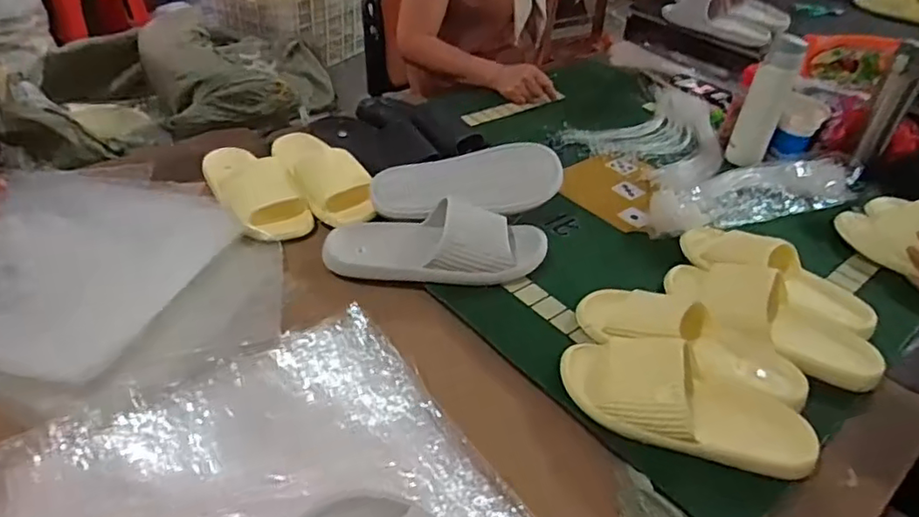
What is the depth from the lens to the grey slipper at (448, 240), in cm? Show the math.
Edges: (326, 235), (548, 247)
Real size parallel to the image plane ≈ 29.0 cm
Size in the image = √((548 − 326)² + (247 − 235)²) = 222 px
Focal length ≈ 610 px
Depth = focal length × real size / size in the image = 610 × 29.0 / 222 = 79.7 cm
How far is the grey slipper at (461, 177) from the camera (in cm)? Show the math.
Edges: (373, 206), (563, 168)
Real size parallel to the image plane ≈ 28.5 cm
Size in the image = √((563 − 373)² + (206 − 168)²) = 194 px
Depth = focal length × real size / size in the image = 610 × 28.5 / 194 = 89.6 cm
